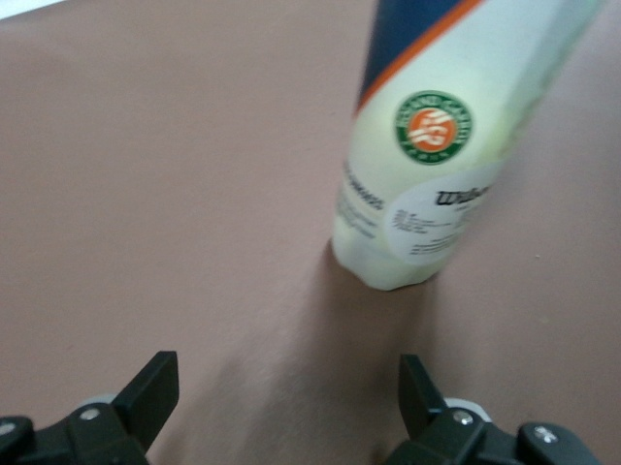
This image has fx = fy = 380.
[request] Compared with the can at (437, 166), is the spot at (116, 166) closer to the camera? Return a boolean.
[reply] false
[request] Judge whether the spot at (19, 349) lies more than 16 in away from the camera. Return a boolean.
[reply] false
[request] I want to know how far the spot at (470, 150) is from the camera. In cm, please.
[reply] 13.5 cm, roughly.
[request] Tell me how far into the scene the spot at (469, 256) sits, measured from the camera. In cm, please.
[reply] Maybe 24.9 cm.
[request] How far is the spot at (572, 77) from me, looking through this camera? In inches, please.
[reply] About 16.5 in from the camera.
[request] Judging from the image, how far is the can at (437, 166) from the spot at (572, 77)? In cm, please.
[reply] Straight line: 40.0 cm.
